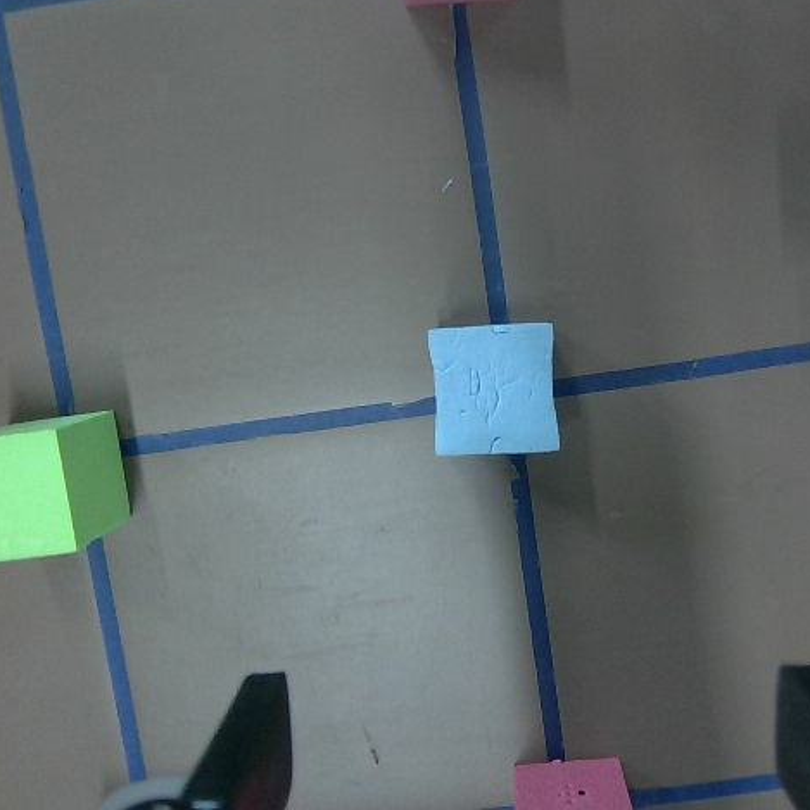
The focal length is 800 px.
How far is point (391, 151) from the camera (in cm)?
42.1
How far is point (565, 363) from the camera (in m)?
0.433
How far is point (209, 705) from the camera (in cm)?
46.1
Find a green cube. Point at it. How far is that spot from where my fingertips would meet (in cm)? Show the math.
Where the fingertips would meet: at (527, 685), depth ≈ 16.0 cm
Green cube: at (37, 489), depth ≈ 39.1 cm
Forward = object depth - fingertip depth = 39.1 - 16.0 = 23.1 cm
Right of the fingertips ≈ -22.4 cm
Down from the fingertips ≈ -1.2 cm
Distance = √(forward² + right² + down²) = √(23.1² + (-22.4)² + (-1.2)²) = 32.2 cm
